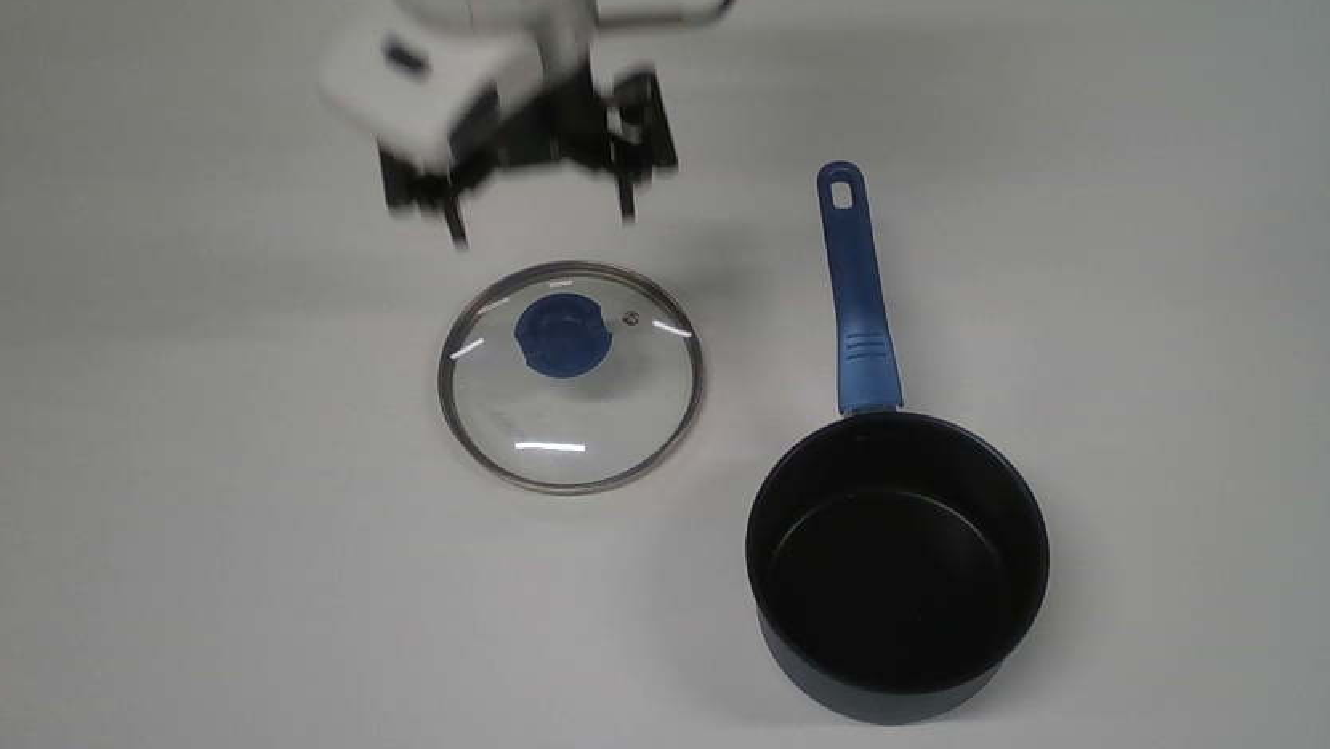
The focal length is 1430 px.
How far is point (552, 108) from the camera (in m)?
0.663
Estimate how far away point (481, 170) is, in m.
0.723
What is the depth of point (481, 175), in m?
0.727
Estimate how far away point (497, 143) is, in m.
0.674
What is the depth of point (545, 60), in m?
0.619
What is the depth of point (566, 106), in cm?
66.8
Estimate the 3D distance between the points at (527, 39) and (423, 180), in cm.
17.1
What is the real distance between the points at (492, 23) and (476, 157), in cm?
13.7
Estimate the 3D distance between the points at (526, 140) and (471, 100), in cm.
7.4
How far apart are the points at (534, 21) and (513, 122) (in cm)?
7.4
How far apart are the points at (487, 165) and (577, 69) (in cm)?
8.7
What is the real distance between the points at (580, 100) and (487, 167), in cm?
7.2
